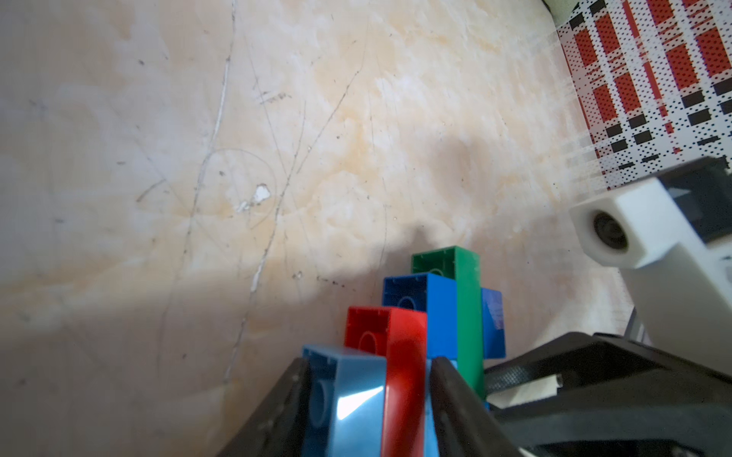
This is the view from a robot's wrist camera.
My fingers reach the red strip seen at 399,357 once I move 1.0 cm right, 0.9 cm up and 0.1 cm back.
